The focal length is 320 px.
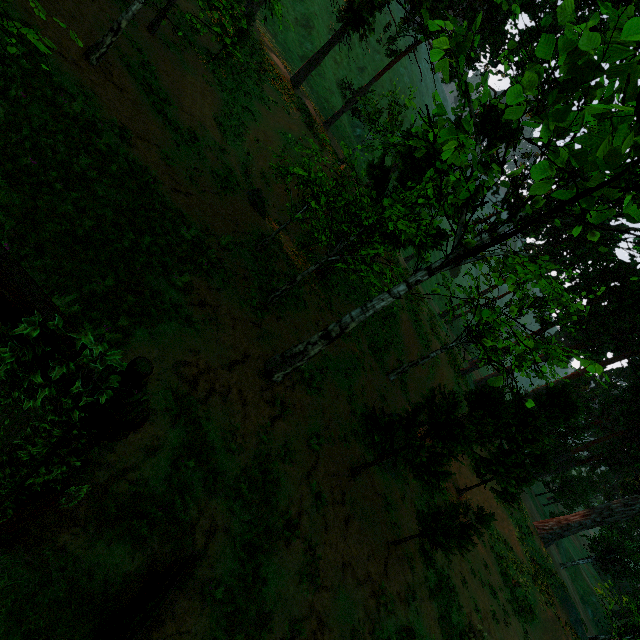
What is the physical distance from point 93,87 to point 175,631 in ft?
48.7

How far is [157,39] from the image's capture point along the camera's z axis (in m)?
16.5

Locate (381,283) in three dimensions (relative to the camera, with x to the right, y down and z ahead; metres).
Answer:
(4.93, -2.93, 25.67)

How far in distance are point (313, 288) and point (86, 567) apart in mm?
15926

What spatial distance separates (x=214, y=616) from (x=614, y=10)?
9.85m

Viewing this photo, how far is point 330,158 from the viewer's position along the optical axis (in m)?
26.6

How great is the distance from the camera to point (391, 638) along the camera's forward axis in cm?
906

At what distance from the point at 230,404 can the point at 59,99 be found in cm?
943

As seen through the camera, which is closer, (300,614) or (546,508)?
(300,614)

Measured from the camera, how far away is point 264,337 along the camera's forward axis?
457 inches

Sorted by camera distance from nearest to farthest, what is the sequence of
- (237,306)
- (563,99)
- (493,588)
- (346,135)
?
(563,99), (237,306), (493,588), (346,135)

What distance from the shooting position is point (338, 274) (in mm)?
23500

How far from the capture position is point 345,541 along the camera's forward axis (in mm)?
9844

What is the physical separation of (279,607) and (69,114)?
44.7 ft

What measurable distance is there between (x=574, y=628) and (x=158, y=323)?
34.1 metres

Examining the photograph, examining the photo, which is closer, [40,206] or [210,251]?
[40,206]

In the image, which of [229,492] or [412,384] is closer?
[229,492]

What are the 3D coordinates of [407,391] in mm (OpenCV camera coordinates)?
(6768, 5530, 24750)

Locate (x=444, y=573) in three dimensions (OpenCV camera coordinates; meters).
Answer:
(5.30, 10.80, 13.63)

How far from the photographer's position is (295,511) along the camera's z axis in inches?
346

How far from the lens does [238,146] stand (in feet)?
66.2

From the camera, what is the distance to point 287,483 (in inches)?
357

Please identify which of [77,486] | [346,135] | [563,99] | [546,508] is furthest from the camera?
[546,508]
